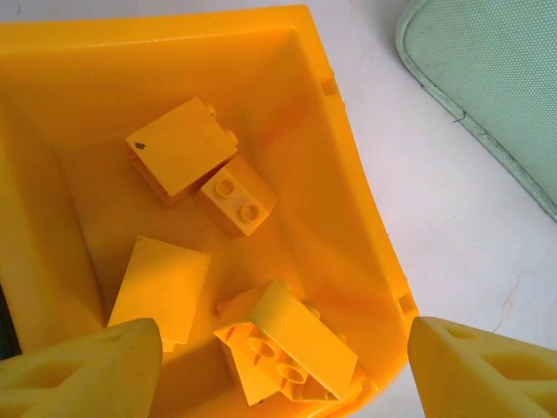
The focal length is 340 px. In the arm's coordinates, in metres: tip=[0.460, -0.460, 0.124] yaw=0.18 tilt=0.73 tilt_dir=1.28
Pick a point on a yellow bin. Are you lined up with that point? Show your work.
Yellow bin: pixel (370, 209)
Where the gripper would land if lowered vertically: (246, 319)
Gap right in the image ≈ 0.042 m
Gap up in the image ≈ 0.040 m
Image right, in the arm's axes = (cos(yaw), sin(yaw)) = (cos(0.18), sin(0.18)) = (0.984, 0.179)
Image up, in the arm's axes = (-sin(yaw), cos(yaw)) = (-0.179, 0.984)
Move = gap right * image right + gap up * image up = 0.042 * (0.984, 0.179) + 0.040 * (-0.179, 0.984) = (0.034, 0.047) m
Target = tip + move = (0.460, -0.460) + (0.034, 0.047) = (0.494, -0.413) m
Distance to move = sqrt(0.034^2 + 0.047^2) = 0.058 m
Lined up (within 0.02 m)? 0.058 >= 0.02, so no
